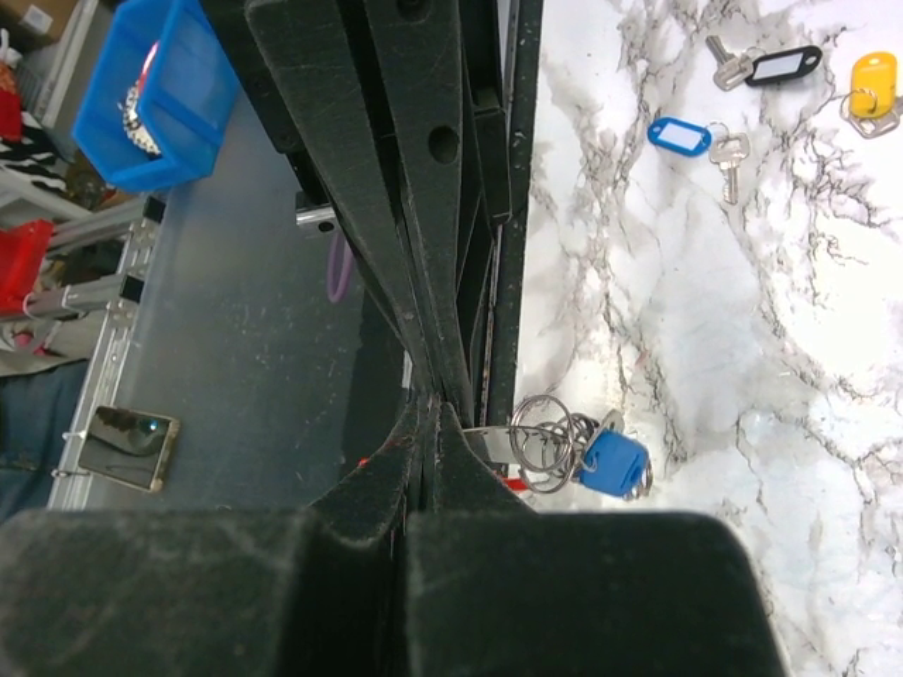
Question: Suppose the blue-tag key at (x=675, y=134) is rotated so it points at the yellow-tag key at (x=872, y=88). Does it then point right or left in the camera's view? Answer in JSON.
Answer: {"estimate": "right"}

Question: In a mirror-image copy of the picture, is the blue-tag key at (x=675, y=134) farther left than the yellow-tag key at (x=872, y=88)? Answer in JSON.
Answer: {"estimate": "no"}

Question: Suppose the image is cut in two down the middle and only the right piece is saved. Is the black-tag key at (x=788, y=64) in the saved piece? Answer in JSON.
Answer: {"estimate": "yes"}

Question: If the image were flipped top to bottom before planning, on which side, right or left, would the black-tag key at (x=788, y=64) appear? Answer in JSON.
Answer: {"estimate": "right"}

